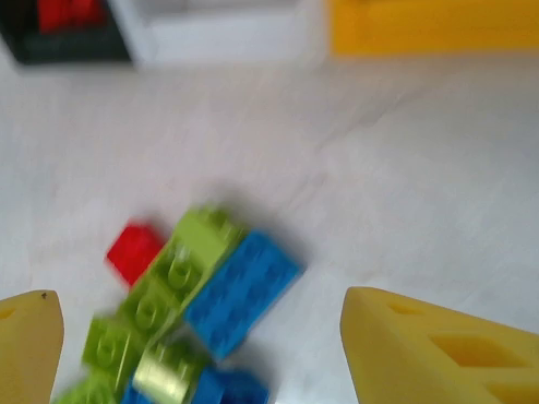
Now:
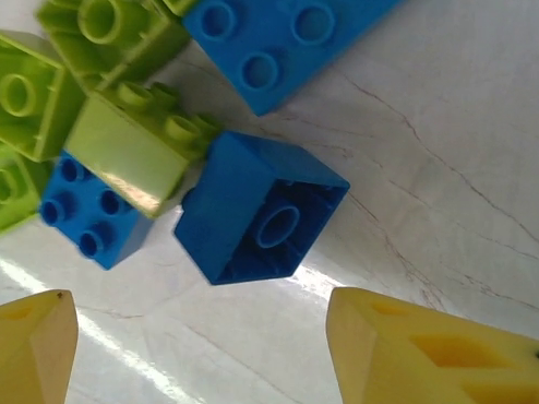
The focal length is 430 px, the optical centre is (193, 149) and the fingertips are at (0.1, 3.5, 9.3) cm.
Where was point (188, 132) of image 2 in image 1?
[190, 367]
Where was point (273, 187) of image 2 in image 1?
[221, 402]
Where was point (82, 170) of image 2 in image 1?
[139, 395]
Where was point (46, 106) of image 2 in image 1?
[121, 354]
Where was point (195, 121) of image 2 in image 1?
[194, 360]
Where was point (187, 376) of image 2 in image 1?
out of view
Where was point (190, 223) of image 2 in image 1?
out of view
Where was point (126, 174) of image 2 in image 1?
[161, 395]
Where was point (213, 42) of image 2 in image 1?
[196, 324]
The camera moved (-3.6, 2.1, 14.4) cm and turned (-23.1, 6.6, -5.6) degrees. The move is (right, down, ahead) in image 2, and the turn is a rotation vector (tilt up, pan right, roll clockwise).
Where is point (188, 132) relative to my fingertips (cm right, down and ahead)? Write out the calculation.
In image 1: (190, 367)
Lens distortion: small
Corrected for the turn = (190, 367) rotated by (23.1, -6.6, 5.6) degrees = (131, 175)
Disparity in x = 131 - 188 = -57 px
Pixels from centre = 131 - 193 = -62 px
Depth = (focal length * move right - pixels from centre * move ahead) / disparity = (430 * (-3.6) - (-62) * 14.4) / (-57) = (-1548 - (-892.8)) / (-57) = -655.2 / (-57) = 11.5 cm
Right of the camera = (x - centre x) * depth / focal length = (188 - 193) * 11.5 / 430 = -0.1 cm
Down from the camera = (y - centre y) * depth / focal length = (132 - 149) * 11.5 / 430 = -0.5 cm
From the fingertips = (right, down, depth) - fingertips = (-0.1, -0.5, 11.5) - (0.1, 3.5, 9.3) = (-0.2, -4.0, 2.2) cm
Between the fingers? no
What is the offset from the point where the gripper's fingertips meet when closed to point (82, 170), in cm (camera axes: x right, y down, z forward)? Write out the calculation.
In image 1: (139, 395)
Lens distortion: small, but the point shifts too little to triangulate reliably
Depth by eye: about 12.4 cm
Right of the camera = (x - centre x) * depth / focal length = (82 - 193) * 12.4 / 430 = -3.2 cm
Down from the camera = (y - centre y) * depth / focal length = (170 - 149) * 12.4 / 430 = 0.6 cm
From the fingertips = (right, down, depth) - fingertips = (-3.2, 0.6, 12.4) - (0.1, 3.5, 9.3) = (-3.3, -2.9, 3.1) cm
Between the fingers? no
